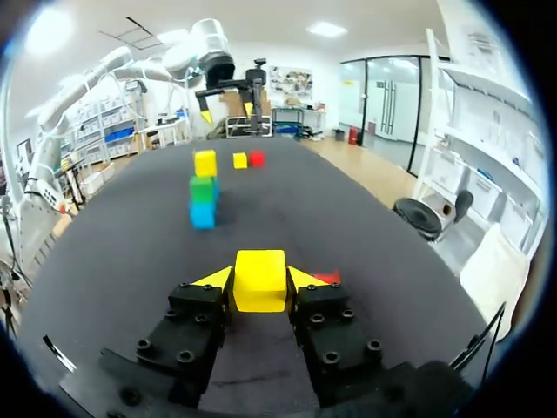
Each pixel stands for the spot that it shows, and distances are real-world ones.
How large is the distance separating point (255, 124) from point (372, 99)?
9.808ft

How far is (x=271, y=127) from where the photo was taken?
395.1cm

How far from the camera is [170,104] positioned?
133.26 inches

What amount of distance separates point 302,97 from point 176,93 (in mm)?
3125

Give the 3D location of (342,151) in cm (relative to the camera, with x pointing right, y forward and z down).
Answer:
(156.4, 347.8, -105.1)

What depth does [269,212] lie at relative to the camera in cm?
28.8

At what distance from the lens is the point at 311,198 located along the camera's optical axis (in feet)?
1.080

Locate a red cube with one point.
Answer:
[328,277]

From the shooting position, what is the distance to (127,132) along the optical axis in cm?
324.0

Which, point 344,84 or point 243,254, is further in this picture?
point 344,84

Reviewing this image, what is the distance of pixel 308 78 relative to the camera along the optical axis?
153.46 inches

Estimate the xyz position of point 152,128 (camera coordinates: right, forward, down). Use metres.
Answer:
(-1.454, 1.885, -0.951)

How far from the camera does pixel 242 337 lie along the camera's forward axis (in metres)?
0.126

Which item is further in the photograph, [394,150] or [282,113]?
[282,113]

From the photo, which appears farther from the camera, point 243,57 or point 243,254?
point 243,57

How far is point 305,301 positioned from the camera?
66 millimetres

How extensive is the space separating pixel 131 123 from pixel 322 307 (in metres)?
4.967

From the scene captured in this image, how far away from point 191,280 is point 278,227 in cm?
13.7
